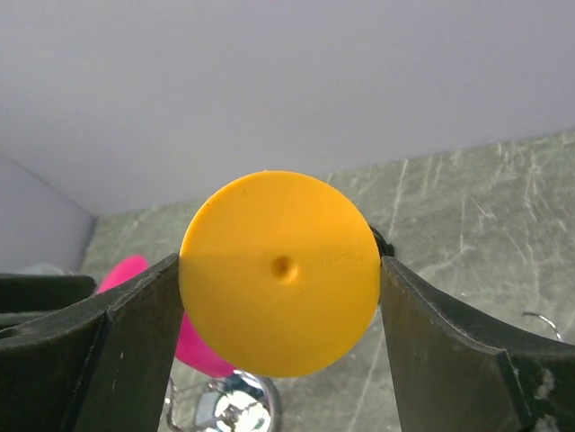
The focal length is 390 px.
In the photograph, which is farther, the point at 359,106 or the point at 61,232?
the point at 61,232

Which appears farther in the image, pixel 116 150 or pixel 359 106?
pixel 116 150

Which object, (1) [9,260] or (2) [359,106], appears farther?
(1) [9,260]

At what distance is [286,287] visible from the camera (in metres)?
0.143

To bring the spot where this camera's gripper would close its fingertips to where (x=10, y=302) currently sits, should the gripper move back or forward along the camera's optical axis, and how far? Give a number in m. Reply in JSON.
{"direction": "forward", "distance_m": 0.119}

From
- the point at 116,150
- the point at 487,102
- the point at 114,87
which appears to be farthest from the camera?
the point at 116,150

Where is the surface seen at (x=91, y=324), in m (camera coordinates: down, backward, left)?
(0.022, -0.081, 0.040)

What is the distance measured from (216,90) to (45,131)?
38.5cm

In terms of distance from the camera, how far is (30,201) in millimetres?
891

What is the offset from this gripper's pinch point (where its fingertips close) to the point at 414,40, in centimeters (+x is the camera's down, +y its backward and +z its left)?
(-26.0, -38.3, -17.8)

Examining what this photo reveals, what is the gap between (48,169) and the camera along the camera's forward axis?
881 mm

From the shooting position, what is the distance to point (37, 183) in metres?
0.910

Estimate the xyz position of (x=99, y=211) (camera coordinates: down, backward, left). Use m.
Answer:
(-0.011, -1.021, 0.487)

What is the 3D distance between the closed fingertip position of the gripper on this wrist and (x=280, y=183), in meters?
0.031

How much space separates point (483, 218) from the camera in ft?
2.050

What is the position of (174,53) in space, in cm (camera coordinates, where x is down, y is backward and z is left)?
(-24.5, -59.0, 17.0)

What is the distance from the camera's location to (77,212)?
1.003 metres

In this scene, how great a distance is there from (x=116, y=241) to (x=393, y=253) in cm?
66.0

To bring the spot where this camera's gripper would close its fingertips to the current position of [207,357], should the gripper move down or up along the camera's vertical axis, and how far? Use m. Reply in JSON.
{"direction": "down", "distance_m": 0.138}

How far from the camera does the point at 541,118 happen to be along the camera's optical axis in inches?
24.62

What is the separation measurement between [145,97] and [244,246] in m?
0.615

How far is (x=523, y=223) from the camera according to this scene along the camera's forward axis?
0.596m

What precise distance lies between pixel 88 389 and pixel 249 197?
8.4cm

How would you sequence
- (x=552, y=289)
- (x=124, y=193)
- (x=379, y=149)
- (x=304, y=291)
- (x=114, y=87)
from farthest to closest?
1. (x=124, y=193)
2. (x=379, y=149)
3. (x=114, y=87)
4. (x=552, y=289)
5. (x=304, y=291)

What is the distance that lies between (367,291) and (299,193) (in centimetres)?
4.5

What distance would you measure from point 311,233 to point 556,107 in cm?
64.5

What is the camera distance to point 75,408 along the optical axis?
2.90 inches
